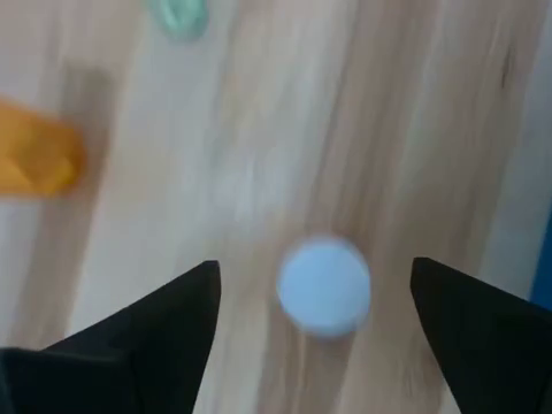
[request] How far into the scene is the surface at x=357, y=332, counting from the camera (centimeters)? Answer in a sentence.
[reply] Along the camera's viewing axis, the surface at x=357, y=332 is 16.0 cm out.
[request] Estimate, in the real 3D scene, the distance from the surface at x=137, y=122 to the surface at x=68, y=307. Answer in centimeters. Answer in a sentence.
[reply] The surface at x=137, y=122 and the surface at x=68, y=307 are 9.2 cm apart.
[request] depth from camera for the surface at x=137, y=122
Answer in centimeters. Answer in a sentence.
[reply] The range from the camera to the surface at x=137, y=122 is 17.0 cm.
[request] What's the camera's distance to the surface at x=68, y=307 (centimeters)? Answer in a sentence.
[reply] The range from the camera to the surface at x=68, y=307 is 17.4 cm.
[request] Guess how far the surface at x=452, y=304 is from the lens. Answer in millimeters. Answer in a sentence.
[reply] The distance from the camera to the surface at x=452, y=304 is 83 mm.
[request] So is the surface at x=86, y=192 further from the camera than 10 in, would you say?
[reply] No.
